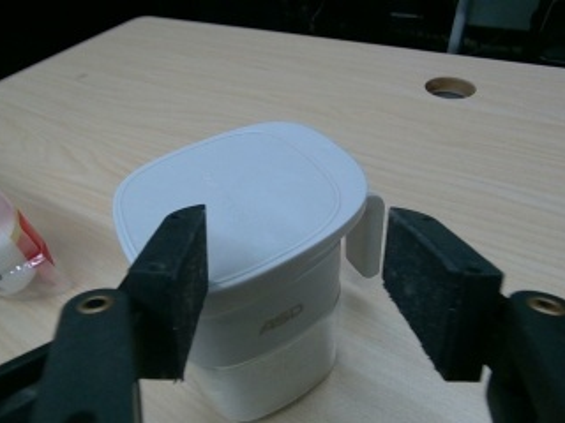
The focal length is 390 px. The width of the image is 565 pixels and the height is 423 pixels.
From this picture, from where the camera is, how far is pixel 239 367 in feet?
0.48

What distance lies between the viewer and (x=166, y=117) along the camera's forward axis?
1.335 feet

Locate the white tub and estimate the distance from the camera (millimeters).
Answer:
[262,265], 120 millimeters

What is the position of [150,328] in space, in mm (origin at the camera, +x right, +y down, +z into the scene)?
(-24, 21, 68)

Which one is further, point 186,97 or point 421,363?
point 186,97

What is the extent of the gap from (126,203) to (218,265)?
5.4cm

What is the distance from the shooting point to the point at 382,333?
0.714 feet

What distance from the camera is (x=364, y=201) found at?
0.14m

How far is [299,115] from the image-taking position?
0.39m

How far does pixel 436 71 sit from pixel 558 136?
150 mm

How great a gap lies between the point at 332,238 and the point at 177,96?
367 mm

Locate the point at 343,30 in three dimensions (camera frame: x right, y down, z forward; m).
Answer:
(0.306, -0.916, 1.950)

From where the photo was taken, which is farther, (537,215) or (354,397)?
(537,215)

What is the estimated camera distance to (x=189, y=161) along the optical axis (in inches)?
6.39

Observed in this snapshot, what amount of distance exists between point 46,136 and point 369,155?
333mm

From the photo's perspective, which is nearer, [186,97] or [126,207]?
[126,207]

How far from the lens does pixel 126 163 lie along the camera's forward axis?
1.149 ft

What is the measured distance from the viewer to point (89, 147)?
1.228 ft
